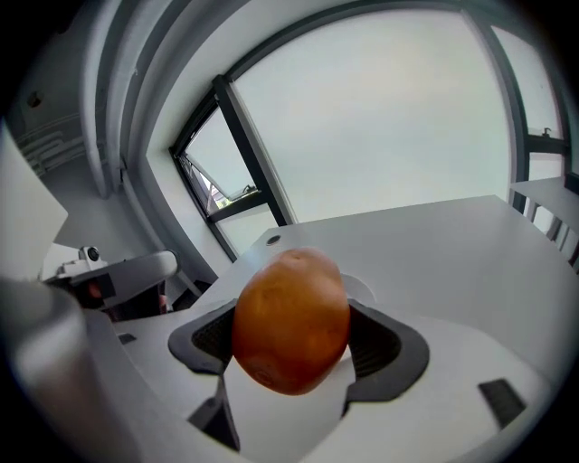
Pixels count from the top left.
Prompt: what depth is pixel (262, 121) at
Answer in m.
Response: I'd say 0.703 metres.

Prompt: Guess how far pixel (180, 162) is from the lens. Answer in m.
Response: Pixel (180, 162) sits about 1.086 metres away.

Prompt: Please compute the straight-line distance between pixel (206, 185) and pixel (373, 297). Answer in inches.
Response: Just about 65.9 inches.

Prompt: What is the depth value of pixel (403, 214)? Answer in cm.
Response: Pixel (403, 214) sits about 30.1 centimetres away.

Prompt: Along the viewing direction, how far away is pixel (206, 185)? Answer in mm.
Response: Roughly 1335 millimetres from the viewpoint.

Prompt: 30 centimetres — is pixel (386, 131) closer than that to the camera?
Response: Nope.

